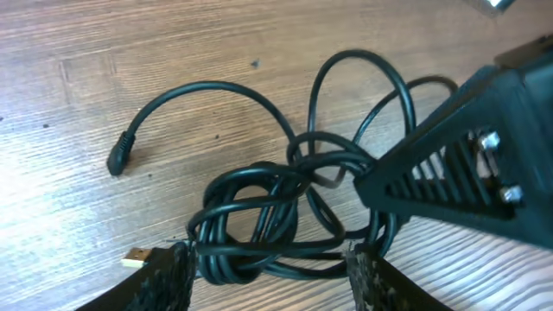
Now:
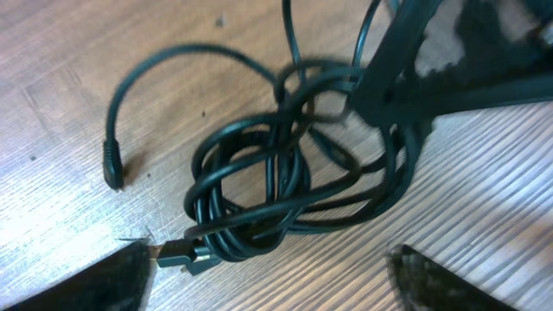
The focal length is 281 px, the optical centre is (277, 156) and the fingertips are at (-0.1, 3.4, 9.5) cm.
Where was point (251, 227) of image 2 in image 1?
[238, 258]
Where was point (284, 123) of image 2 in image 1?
[291, 179]
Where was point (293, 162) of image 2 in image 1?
[288, 212]
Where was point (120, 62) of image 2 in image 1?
[158, 67]
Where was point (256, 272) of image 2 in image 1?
[217, 293]
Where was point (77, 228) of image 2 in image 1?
[64, 204]
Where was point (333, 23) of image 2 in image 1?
[347, 98]
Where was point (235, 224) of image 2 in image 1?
[228, 253]
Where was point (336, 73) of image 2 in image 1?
[350, 156]
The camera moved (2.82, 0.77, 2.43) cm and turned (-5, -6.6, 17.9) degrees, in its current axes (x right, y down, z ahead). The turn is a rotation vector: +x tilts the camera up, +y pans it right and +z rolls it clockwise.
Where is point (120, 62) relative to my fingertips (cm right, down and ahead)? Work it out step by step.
Same point in image 1: (158, 67)
Lens distortion: small
Corrected for the turn = (158, 67) rotated by (5, 6.6, -17.9) degrees = (167, 80)
Parallax in x = 167 − 120 = 47 px
Pixels from centre = 167 − 277 = -110 px
Depth = (focal length × move right − pixels from centre × move ahead) / parallax = (281 × 2.82 − (-110) × 2.43) / 47 = (792.42 − (-267.3)) / 47 = 1059.72 / 47 = 22.5 cm
Right of the camera = (x − centre x) × depth / focal length = (120 − 277) × 22.5 / 281 = -12.6 cm
Down from the camera = (y − centre y) × depth / focal length = (62 − 156) × 22.5 / 281 = -7.5 cm
From the fingertips = (right, down, depth) − fingertips = (-12.6, -7.5, 22.5) − (-0.1, 3.4, 9.5) = (-12.5, -10.9, 13.0) cm
Would closing now pinch that exact spot? no
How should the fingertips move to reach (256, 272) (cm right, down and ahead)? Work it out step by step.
Same point in image 1: (217, 293)
Lens distortion: small
Corrected for the turn = (217, 293) rotated by (5, 6.6, -17.9) degrees = (290, 269)
Parallax in x = 290 − 256 = 34 px
Pixels from centre = 290 − 277 = 13 px
Depth = (focal length × move right − pixels from centre × move ahead) / parallax = (281 × 2.82 − 13 × 2.43) / 34 = (792.42 − 31.59) / 34 = 760.83 / 34 = 22.4 cm
Right of the camera = (x − centre x) × depth / focal length = (256 − 277) × 22.4 / 281 = -1.7 cm
Down from the camera = (y − centre y) × depth / focal length = (272 − 156) × 22.4 / 281 = 9.2 cm
From the fingertips = (right, down, depth) − fingertips = (-1.7, 9.2, 22.4) − (-0.1, 3.4, 9.5) = (-1.6, 5.8, 12.9) cm
Would closing now pinch that exact spot? no
